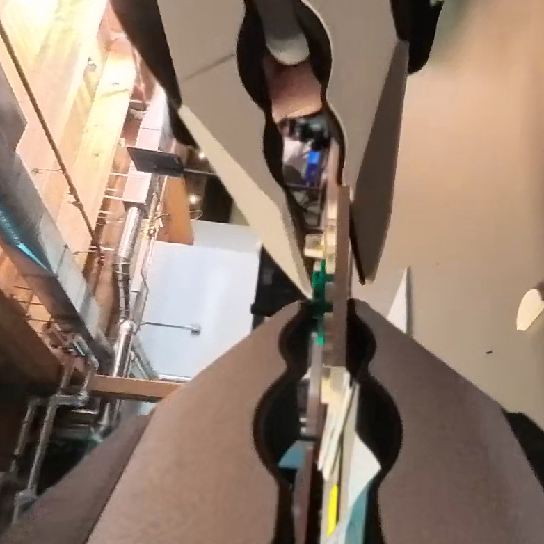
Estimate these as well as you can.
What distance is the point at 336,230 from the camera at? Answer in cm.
about 14.1cm
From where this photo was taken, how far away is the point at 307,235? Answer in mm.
about 160mm
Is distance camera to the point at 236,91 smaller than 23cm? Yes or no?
yes
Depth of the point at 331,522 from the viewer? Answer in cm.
about 55.3cm
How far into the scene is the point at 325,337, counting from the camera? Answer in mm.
about 122mm
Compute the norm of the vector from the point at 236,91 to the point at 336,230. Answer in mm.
about 53mm
